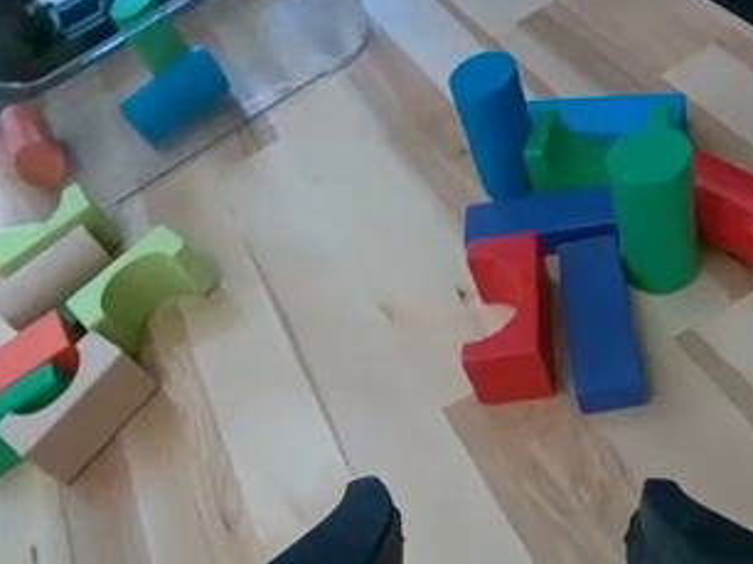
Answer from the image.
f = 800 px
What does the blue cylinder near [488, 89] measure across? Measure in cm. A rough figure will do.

It measures about 3 centimetres.

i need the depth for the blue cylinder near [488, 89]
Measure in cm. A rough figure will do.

Maybe 33 centimetres.

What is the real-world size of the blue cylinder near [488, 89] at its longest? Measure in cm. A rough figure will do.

Looks like 6 centimetres.

